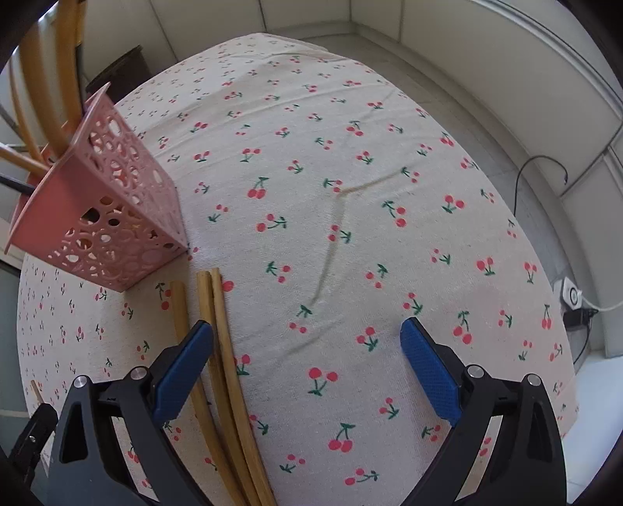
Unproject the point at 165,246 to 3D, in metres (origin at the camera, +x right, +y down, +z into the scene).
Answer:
(-0.083, -0.006, 0.124)

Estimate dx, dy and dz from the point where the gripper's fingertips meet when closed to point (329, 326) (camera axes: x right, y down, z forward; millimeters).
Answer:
(10, -2, -13)

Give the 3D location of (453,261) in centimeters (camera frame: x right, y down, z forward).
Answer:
(8.4, 0.2, 12.0)

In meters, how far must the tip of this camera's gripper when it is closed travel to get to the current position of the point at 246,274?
0.04

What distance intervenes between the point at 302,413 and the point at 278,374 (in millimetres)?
24

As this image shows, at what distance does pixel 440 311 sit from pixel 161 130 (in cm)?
28.4

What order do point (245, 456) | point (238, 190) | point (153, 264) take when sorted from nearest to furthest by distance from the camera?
1. point (245, 456)
2. point (153, 264)
3. point (238, 190)

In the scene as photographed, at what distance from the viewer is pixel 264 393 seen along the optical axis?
0.11m

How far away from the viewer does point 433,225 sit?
0.13 metres

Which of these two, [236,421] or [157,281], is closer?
[236,421]

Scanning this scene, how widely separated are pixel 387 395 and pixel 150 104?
0.39 meters

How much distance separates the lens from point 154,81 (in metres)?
0.25

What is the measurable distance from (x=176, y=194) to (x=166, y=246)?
5.5 cm

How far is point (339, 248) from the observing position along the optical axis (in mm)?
130

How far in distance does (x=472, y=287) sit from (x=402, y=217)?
0.06m

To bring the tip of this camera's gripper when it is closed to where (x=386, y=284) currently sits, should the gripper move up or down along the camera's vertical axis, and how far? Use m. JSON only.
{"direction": "up", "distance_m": 0.022}

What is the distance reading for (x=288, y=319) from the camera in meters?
0.12

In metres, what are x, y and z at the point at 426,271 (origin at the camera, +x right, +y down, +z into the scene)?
(0.065, 0.008, 0.120)

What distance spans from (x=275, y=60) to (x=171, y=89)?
14.4cm

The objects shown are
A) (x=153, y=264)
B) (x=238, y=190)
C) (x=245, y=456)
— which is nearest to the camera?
(x=245, y=456)

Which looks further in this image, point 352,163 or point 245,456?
point 352,163

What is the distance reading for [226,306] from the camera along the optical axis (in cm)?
12.5

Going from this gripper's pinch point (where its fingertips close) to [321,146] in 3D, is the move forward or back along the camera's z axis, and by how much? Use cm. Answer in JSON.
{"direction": "forward", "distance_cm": 2.8}

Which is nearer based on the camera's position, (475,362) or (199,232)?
(475,362)

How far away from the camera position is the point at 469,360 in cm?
10.0

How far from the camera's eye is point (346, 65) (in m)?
0.20

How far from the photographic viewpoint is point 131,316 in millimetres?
129
